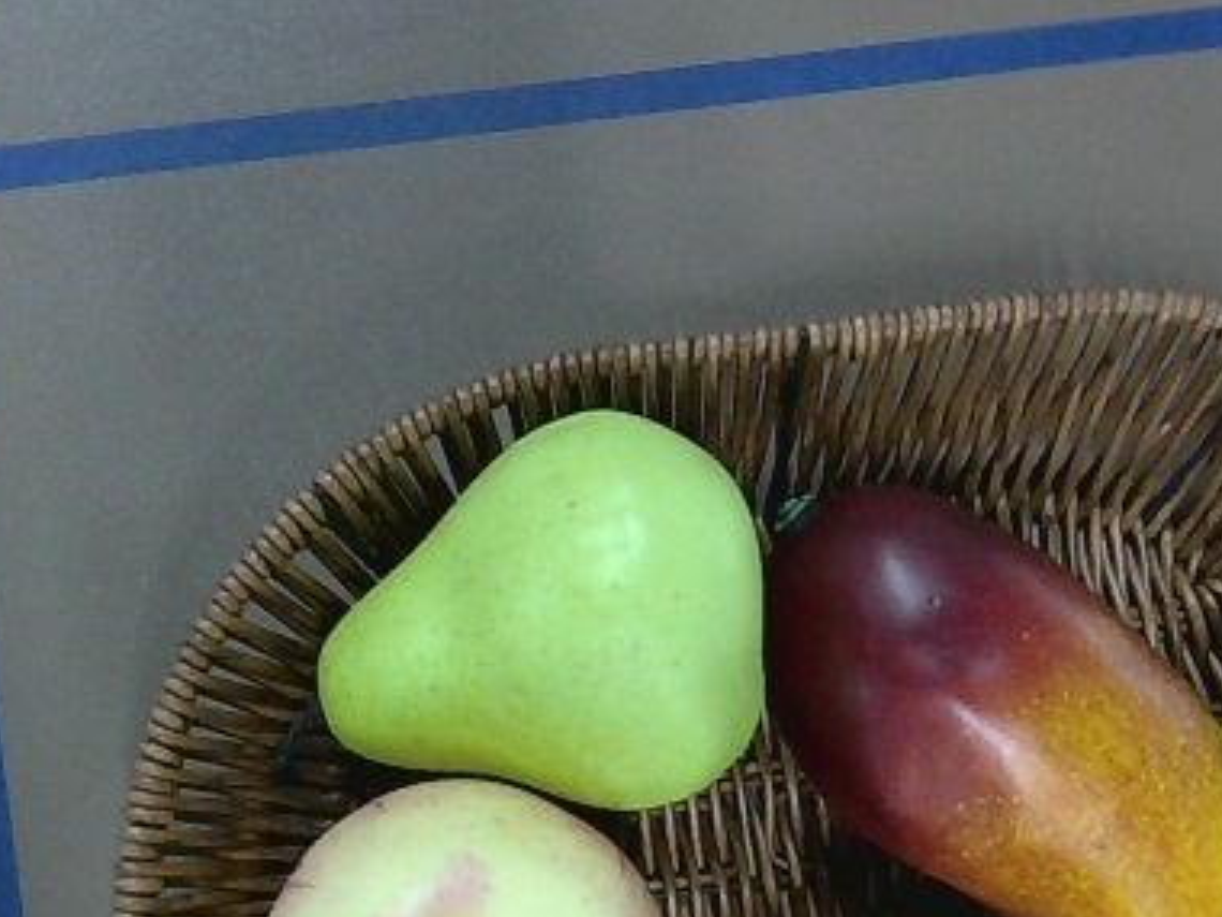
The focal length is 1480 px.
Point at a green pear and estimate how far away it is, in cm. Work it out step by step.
Pixel: (567, 641)
Endpoints: (520, 784), (595, 408)
Size in pixels = sqrt((595 - 520)^2 + (784 - 408)^2) = 383 px
Physical size ≈ 7.2 cm
Distance = focal length * physical size / size in pixels = 1480 * 7.2 / 383 = 27.8 cm
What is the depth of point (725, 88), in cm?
34.4
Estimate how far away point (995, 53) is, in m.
0.348
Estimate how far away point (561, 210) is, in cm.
34.0
